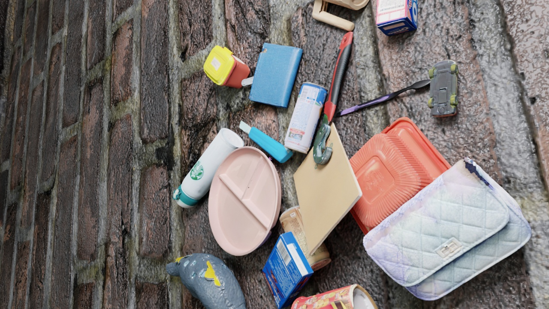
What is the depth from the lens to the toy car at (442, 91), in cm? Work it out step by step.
Edge pixels: (443, 60), (442, 117)
Physical span across the line of sight ≈ 8.9 cm
Apparent span = √((443 - 442)² + (117 - 60)²) = 57 px
Focal length ≈ 390 px
Depth = focal length · physical span / apparent span = 390 · 8.9 / 57 = 60.9 cm
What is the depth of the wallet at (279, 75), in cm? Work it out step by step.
Edge pixels: (284, 45), (268, 104)
Physical span across the line of sight ≈ 13.5 cm
Apparent span = √((284 - 268)² + (104 - 45)²) = 61 px
Depth = focal length · physical span / apparent span = 390 · 13.5 / 61 = 86.3 cm
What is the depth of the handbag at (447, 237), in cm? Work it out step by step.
Edge pixels: (392, 279), (505, 190)
Physical span across the line of sight ≈ 20.1 cm
Apparent span = √((505 - 392)² + (279 - 190)²) = 144 px
Depth = focal length · physical span / apparent span = 390 · 20.1 / 144 = 54.4 cm
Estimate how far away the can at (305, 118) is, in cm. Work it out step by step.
Edge pixels: (315, 83), (294, 150)
Physical span across the line of sight ≈ 14.0 cm
Apparent span = √((315 - 294)² + (150 - 83)²) = 70 px
Depth = focal length · physical span / apparent span = 390 · 14.0 / 70 = 78.0 cm
